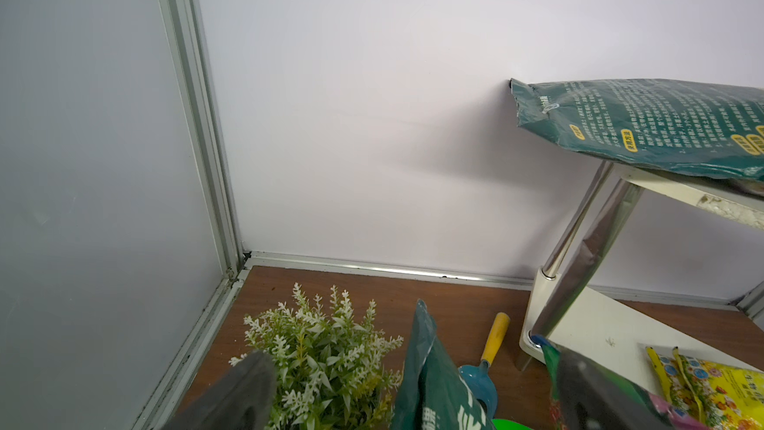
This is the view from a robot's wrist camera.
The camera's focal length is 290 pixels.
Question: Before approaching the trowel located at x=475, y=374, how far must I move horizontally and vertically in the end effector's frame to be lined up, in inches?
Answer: 3.8 in to the right and 13.2 in down

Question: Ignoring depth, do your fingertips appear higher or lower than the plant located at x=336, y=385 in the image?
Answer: higher

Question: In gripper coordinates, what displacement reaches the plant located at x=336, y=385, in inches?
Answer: 2.4 in to the left, 6.5 in down and 3.4 in forward

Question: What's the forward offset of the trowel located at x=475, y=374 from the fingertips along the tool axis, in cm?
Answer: 20.1 cm

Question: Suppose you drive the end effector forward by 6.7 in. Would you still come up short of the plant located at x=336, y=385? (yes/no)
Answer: no

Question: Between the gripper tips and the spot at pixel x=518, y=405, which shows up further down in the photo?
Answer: the spot at pixel x=518, y=405

